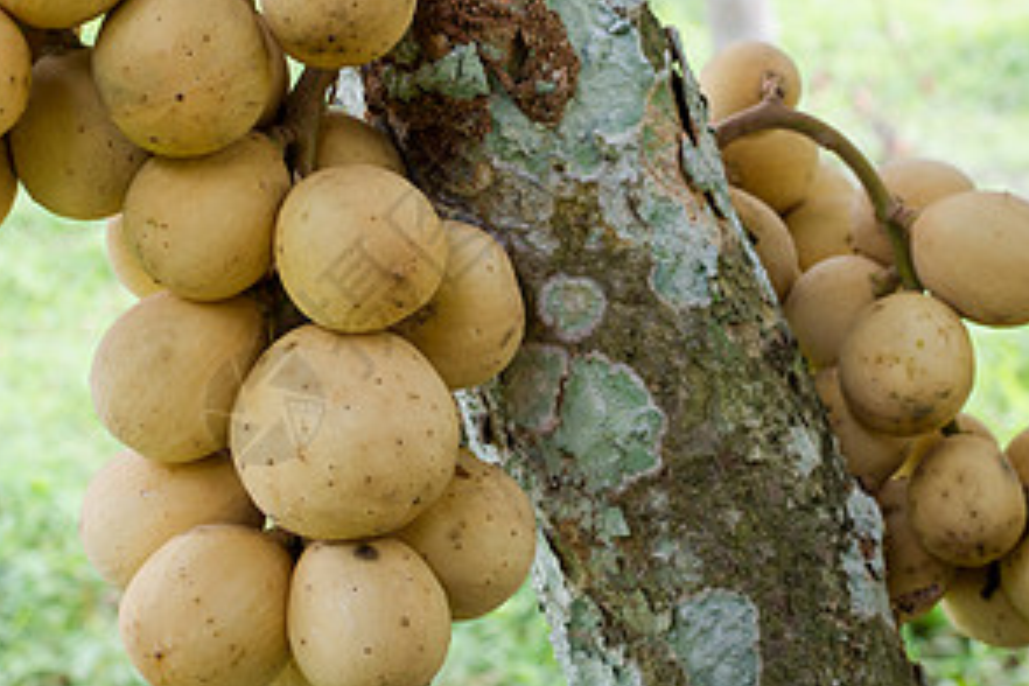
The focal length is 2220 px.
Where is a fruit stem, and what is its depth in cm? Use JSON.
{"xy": [845, 152], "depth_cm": 48.5}
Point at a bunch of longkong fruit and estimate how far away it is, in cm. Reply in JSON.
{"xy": [208, 229], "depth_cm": 40.2}
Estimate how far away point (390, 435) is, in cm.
39.2
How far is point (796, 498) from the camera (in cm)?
43.5
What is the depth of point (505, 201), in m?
0.423
